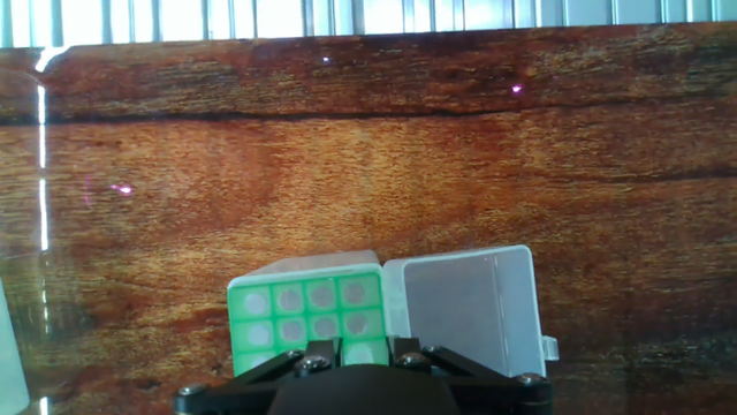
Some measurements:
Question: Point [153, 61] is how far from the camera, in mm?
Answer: about 416 mm

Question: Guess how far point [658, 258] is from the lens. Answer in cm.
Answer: about 41.5 cm

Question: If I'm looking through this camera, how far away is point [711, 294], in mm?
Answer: about 414 mm

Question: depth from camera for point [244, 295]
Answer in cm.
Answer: about 28.3 cm

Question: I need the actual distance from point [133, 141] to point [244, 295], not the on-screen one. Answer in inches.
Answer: about 8.1 in

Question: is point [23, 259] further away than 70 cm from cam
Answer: no

